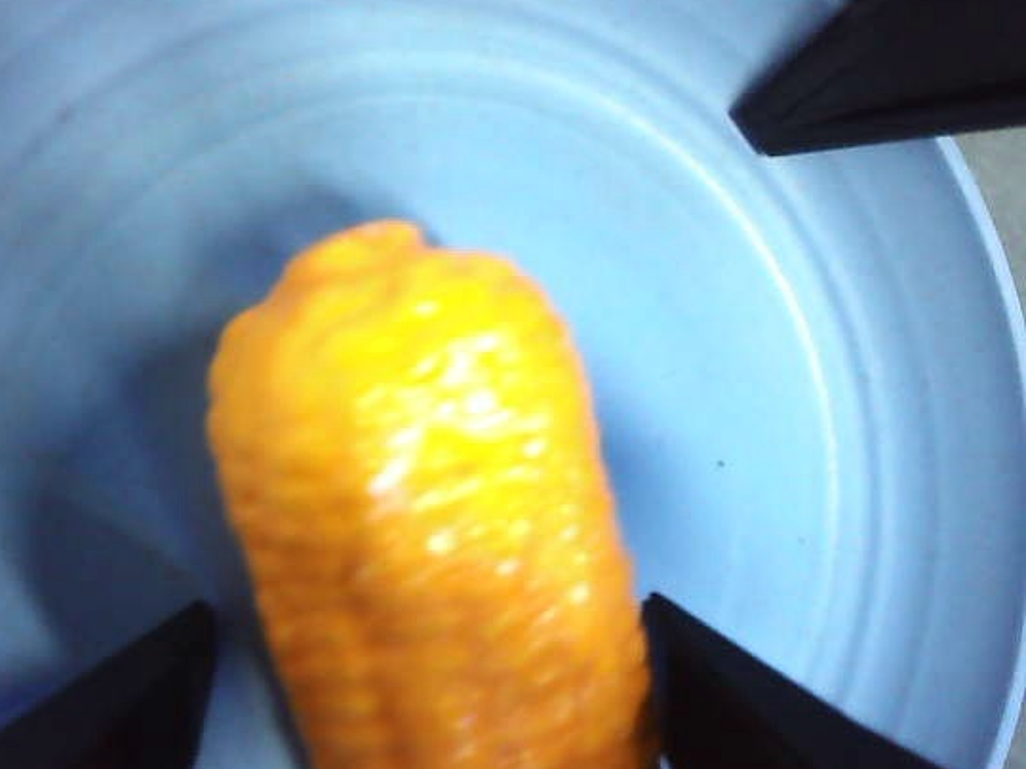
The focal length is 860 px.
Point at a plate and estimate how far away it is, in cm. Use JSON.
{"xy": [760, 337], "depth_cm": 15.7}
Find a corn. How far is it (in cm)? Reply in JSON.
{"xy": [417, 585], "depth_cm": 9.2}
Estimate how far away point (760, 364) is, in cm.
15.7
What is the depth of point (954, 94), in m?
0.13
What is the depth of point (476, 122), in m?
0.14
